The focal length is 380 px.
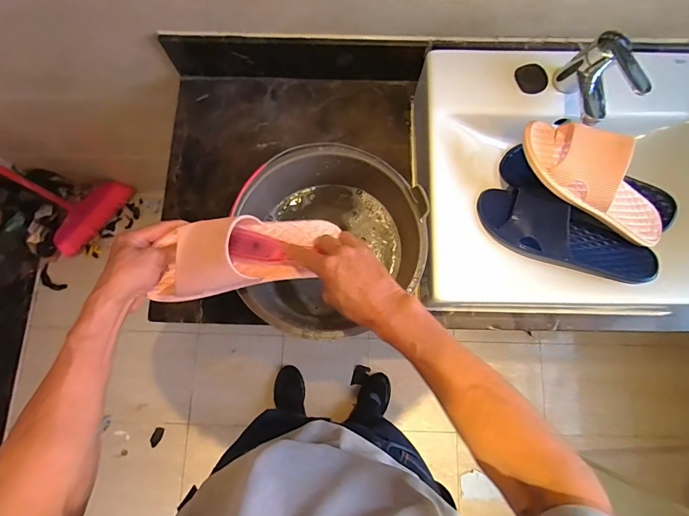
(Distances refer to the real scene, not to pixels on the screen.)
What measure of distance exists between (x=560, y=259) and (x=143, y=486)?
142.3 centimetres

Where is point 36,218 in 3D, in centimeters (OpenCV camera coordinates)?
(-115.8, -15.1, 144.2)

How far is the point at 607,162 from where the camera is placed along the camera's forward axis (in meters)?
0.51

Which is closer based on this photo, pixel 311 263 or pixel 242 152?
pixel 311 263

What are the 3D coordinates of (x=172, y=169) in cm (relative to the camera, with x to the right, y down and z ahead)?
(-33.9, -17.4, 75.4)

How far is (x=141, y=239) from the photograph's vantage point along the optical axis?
1.583ft

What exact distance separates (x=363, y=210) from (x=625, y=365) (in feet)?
3.96

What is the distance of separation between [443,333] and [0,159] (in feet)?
5.11

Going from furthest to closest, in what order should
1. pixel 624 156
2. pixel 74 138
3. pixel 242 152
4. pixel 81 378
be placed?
pixel 74 138 → pixel 242 152 → pixel 624 156 → pixel 81 378

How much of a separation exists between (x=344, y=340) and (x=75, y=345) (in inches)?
39.57

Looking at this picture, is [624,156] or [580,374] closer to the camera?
[624,156]

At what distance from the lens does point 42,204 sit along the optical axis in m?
1.44

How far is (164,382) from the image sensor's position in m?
1.37

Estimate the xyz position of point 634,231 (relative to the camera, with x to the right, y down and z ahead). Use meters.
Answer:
(0.423, -0.039, 0.558)

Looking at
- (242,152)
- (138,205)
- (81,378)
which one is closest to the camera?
(81,378)

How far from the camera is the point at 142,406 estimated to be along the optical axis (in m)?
1.35

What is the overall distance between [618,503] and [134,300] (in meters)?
1.57

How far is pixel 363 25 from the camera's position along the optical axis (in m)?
0.66

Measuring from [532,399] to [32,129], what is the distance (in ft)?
6.08

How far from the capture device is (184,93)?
773 mm

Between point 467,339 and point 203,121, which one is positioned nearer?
point 203,121

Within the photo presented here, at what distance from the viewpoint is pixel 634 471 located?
4.016 ft

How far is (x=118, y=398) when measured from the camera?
4.428 feet
